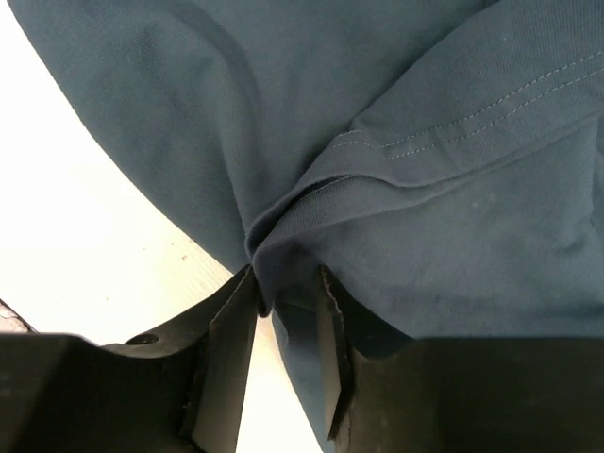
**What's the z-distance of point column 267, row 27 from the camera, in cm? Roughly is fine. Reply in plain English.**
The distance from the camera to point column 267, row 27 is 14cm.

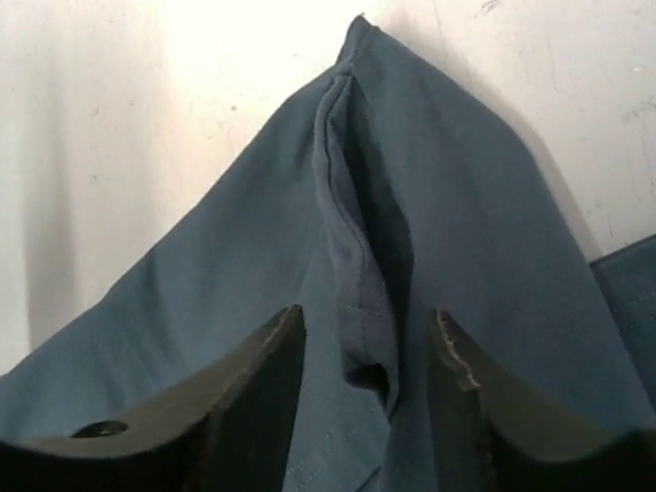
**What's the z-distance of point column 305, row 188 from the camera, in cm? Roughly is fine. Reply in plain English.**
The distance from the camera to point column 305, row 188 is 23cm.

